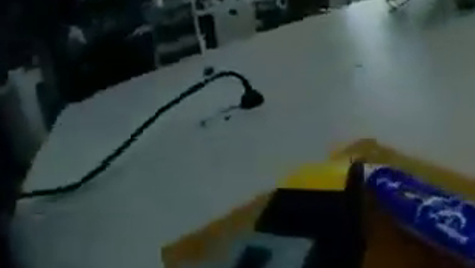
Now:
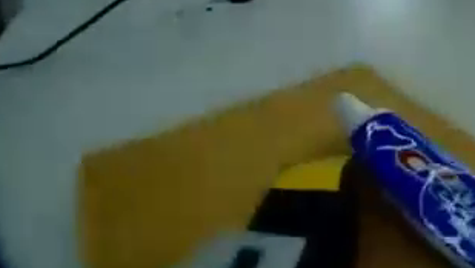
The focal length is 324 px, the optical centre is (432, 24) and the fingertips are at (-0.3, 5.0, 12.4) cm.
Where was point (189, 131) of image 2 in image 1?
[235, 217]
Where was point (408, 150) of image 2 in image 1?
[419, 197]
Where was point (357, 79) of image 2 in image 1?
[365, 151]
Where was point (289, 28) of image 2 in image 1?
[301, 121]
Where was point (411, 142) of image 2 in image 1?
[421, 191]
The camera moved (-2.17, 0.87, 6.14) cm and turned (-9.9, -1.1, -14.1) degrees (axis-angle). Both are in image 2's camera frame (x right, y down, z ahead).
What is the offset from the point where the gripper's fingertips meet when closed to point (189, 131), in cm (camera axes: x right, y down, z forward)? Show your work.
Same point in image 1: (235, 217)
Lens distortion: too large to triangulate
Depth by eye ≈ 13.7 cm
Right of the camera ≈ -13.8 cm
Down from the camera ≈ 6.0 cm
From the fingertips = (right, down, depth) - fingertips = (-13.8, 6.0, 13.7) - (-0.3, 5.0, 12.4) = (-13.5, 1.0, 1.3) cm
Between the fingers? no
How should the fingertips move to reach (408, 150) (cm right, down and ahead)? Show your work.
Same point in image 1: (419, 197)
Lens distortion: too large to triangulate
Depth by eye ≈ 13.1 cm
Right of the camera ≈ -1.1 cm
Down from the camera ≈ 5.3 cm
From the fingertips = (right, down, depth) - fingertips = (-1.1, 5.3, 13.1) - (-0.3, 5.0, 12.4) = (-0.8, 0.3, 0.7) cm
Between the fingers? maybe
